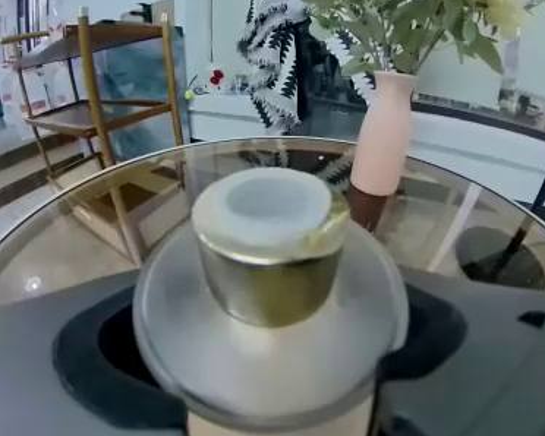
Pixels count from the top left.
Can you see a flower vase?
Yes
